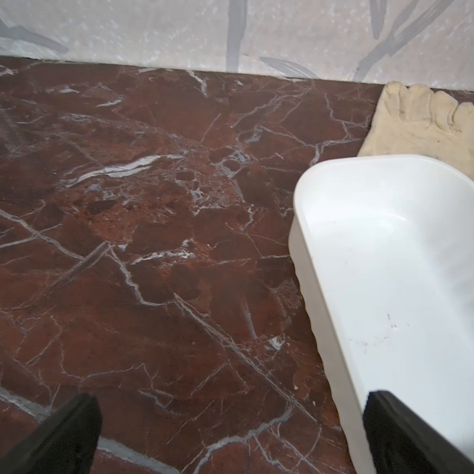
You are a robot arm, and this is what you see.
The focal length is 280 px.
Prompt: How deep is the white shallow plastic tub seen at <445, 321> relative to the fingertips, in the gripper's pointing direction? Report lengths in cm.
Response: 12.3

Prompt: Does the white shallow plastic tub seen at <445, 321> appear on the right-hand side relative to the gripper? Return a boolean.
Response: True

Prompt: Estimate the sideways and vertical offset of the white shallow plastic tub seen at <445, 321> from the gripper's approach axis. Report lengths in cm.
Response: right by 18.2; down by 7.1

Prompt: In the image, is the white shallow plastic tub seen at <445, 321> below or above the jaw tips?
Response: Above

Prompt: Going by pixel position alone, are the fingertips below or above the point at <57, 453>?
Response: Above

